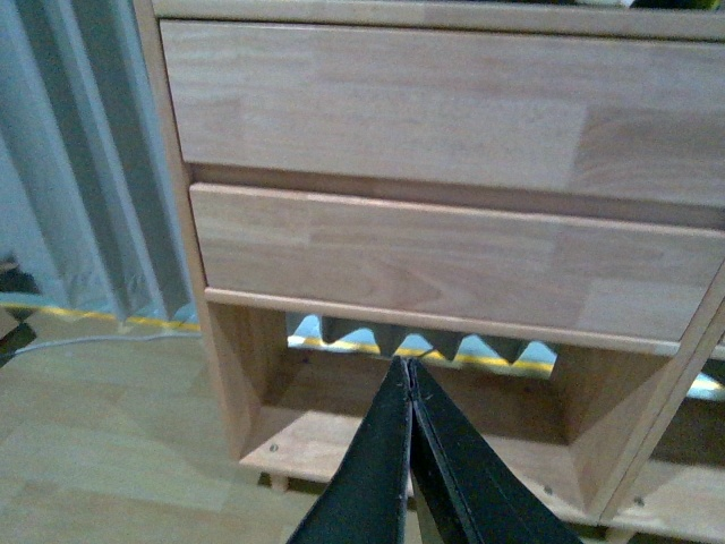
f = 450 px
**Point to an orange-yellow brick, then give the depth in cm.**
I don't see any orange-yellow brick in this image.

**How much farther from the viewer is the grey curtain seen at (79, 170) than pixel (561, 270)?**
50.5 cm

